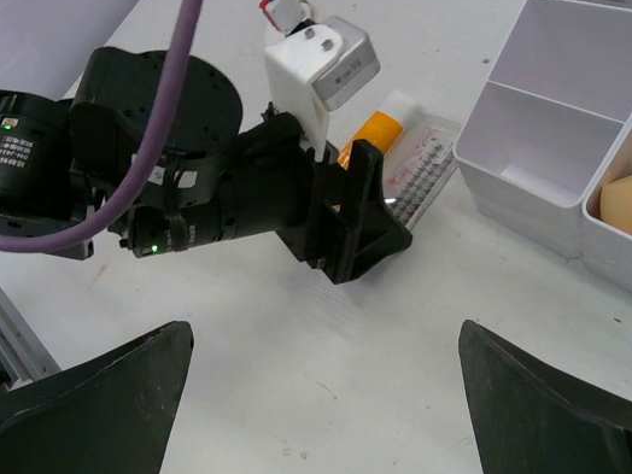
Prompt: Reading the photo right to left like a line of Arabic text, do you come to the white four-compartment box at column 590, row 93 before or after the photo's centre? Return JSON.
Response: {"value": "before"}

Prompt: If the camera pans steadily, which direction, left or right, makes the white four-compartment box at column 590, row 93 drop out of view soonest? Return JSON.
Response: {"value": "left"}

